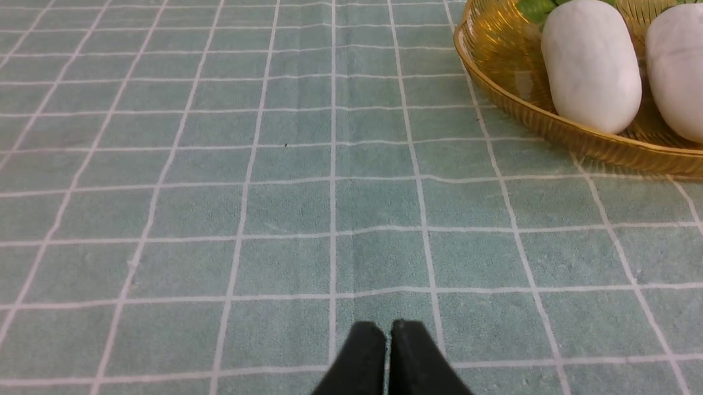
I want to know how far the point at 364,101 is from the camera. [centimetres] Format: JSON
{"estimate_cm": 40.3}
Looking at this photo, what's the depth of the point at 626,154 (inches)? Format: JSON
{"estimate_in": 12.7}
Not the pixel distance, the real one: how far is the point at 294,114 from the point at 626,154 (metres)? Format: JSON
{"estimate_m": 0.202}
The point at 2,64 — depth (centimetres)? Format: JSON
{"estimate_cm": 43.7}
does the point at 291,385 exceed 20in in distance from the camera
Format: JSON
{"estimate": false}
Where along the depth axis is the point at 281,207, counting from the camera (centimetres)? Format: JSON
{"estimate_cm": 32.1}
